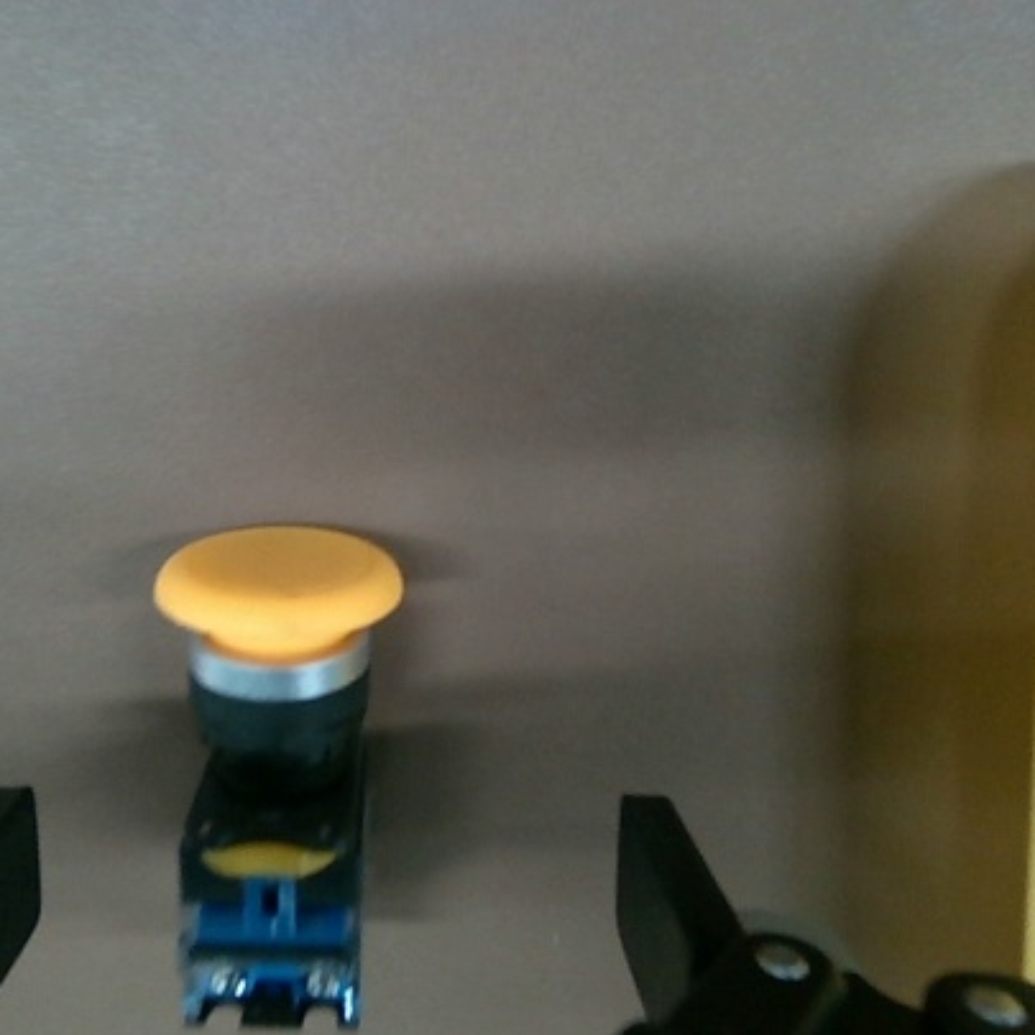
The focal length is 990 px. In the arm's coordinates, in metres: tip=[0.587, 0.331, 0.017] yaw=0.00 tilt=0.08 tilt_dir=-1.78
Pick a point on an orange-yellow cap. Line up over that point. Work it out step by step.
Orange-yellow cap: pixel (279, 589)
Where the gripper would land: (340, 818)
Offset right in the picture ≈ -0.008 m
Offset up in the picture ≈ 0.041 m
Picture right, in the arm's axes = (cos(yaw), sin(yaw)) = (cos(0.00), sin(0.00)) = (1.000, 0.000)
Picture up, in the arm's axes = (-sin(yaw), cos(yaw)) = (0.000, 1.000)
Move = offset right · picture right + offset up · picture up = -0.008 · (1.000, 0.000) + 0.041 · (0.000, 1.000) = (-0.008, 0.041) m
New position = tip + move = (0.587, 0.331) + (-0.008, 0.041) = (0.579, 0.372) m
Length of the move = √((-0.008)² + 0.041²) = 0.042 m
Lined up already (within 0.02 m)? 0.042 ≥ 0.02, so no
